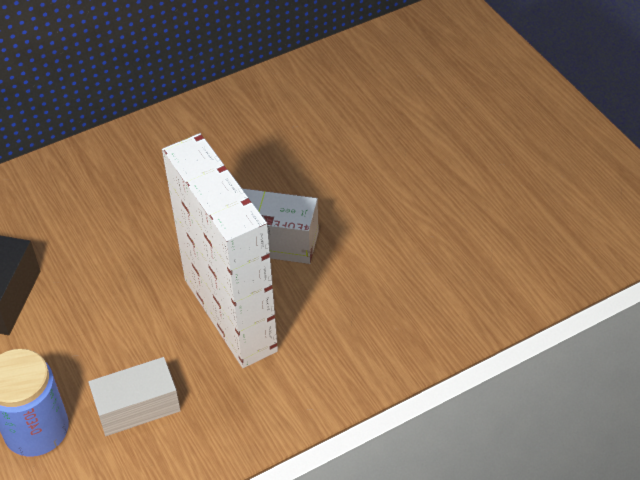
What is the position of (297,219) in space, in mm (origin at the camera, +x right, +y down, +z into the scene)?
(-33, -30, 1718)

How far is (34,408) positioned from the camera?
4.858ft

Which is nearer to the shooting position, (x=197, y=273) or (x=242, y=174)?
(x=197, y=273)

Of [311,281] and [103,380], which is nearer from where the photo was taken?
[103,380]

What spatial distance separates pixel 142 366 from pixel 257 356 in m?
0.161

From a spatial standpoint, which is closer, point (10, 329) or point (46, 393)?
point (46, 393)

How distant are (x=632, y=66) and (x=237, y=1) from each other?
5.259 feet

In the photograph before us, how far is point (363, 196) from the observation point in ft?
6.060

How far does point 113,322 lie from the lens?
1701 mm

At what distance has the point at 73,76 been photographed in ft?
6.631

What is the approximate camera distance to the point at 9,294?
166.6cm

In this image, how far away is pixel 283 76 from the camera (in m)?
2.029

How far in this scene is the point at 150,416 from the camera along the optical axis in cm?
158.5

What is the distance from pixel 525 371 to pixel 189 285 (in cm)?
65.8

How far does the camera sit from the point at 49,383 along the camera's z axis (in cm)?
149.6

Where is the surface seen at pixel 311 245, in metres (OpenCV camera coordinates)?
(-0.013, 0.008, 1.749)

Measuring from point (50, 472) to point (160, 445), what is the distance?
0.479 ft
